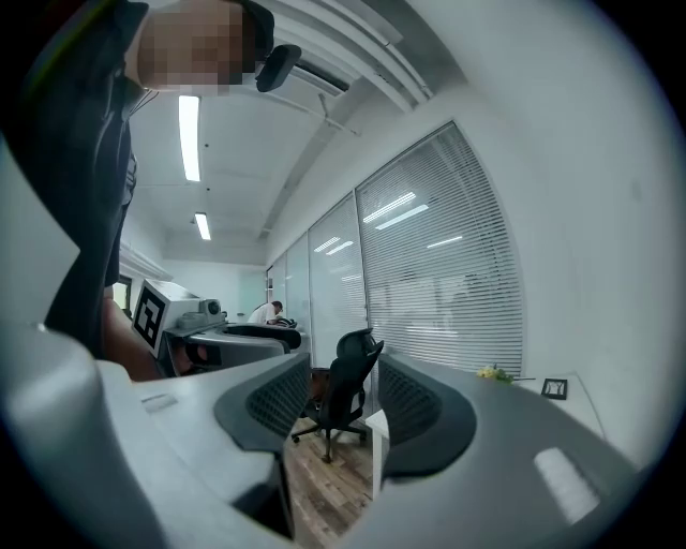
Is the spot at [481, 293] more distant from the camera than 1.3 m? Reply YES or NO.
NO.
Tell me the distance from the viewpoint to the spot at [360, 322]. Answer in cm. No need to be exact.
148
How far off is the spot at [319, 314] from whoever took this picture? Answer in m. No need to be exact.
2.10
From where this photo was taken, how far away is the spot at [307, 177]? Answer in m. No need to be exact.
2.67
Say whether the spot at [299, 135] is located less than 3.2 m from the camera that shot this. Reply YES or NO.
YES.
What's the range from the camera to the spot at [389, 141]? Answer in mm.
1243
